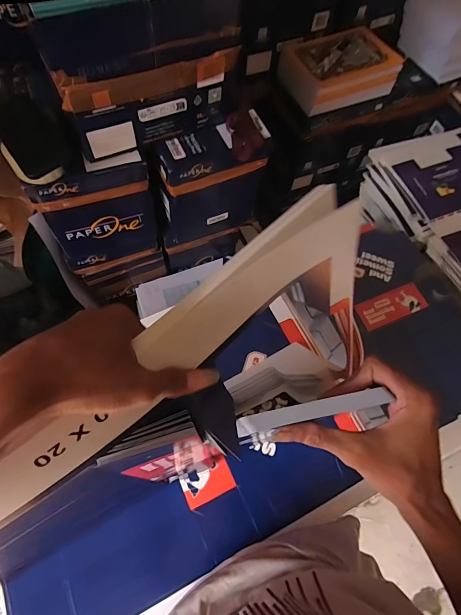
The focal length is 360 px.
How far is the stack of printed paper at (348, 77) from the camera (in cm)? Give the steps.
Endpoints: (283, 87), (401, 55)
True span ≈ 37.2 cm
Span in the image = √((401 − 283)² + (87 − 55)²) = 122 px
Distance from the camera = focal length × true span / span in the image = 360 × 37.2 / 122 = 109.8 cm
